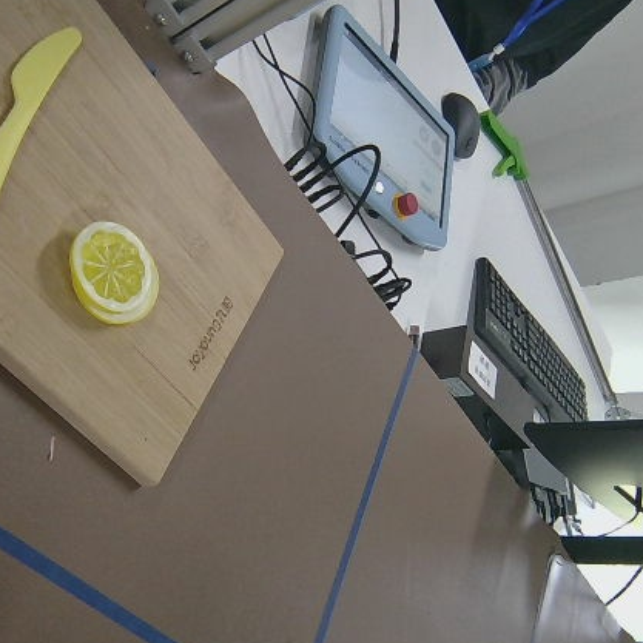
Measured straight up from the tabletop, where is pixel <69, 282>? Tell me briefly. Measured up from the tabletop, pixel <69, 282> is at 1.7 cm.
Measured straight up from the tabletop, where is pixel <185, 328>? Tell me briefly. Relative to the tabletop, the height of pixel <185, 328> is 1.6 cm.
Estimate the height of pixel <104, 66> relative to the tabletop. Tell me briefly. Pixel <104, 66> is 1.6 cm above the tabletop.
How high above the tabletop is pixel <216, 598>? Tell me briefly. Pixel <216, 598> is 0.0 cm above the tabletop.
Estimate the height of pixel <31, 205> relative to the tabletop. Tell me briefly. Pixel <31, 205> is 1.7 cm above the tabletop.
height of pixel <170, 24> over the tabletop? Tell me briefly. Relative to the tabletop, the height of pixel <170, 24> is 1.6 cm.
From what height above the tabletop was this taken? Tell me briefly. The camera is 40.1 cm above the tabletop.
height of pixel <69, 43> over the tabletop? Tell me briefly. Relative to the tabletop, the height of pixel <69, 43> is 1.9 cm.
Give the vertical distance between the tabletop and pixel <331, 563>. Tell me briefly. Measured up from the tabletop, pixel <331, 563> is at 0.0 cm.
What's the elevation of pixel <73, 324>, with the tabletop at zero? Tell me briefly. Relative to the tabletop, the height of pixel <73, 324> is 1.6 cm.
